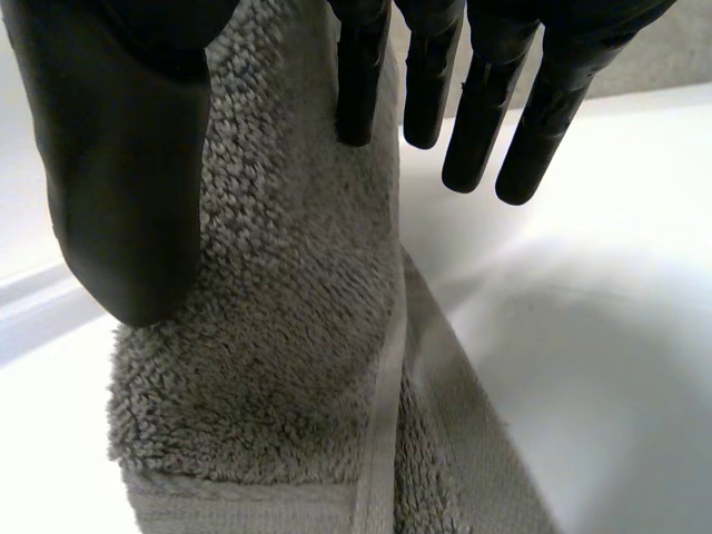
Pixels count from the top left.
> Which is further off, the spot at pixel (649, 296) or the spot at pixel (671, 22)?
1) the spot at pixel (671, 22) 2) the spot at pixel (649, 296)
1)
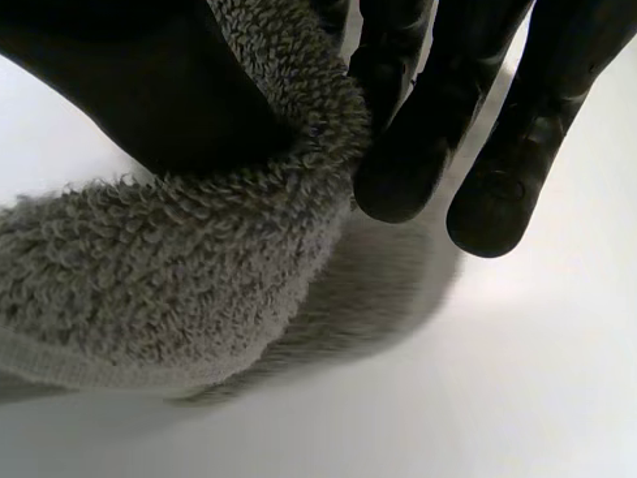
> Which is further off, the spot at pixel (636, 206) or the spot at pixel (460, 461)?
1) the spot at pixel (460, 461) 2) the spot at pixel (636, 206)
2)
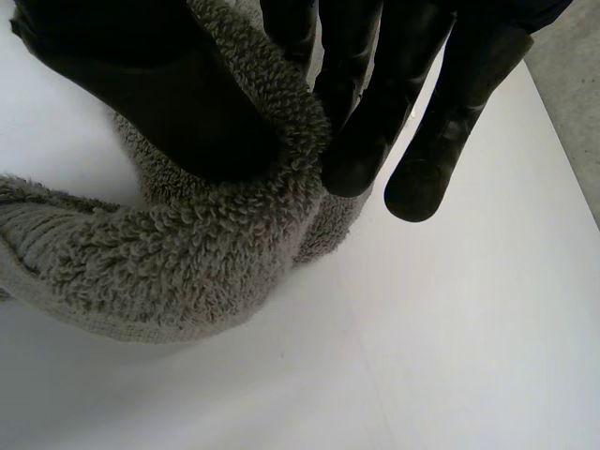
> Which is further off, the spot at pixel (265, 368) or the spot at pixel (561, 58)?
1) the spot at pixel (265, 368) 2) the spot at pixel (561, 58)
2)
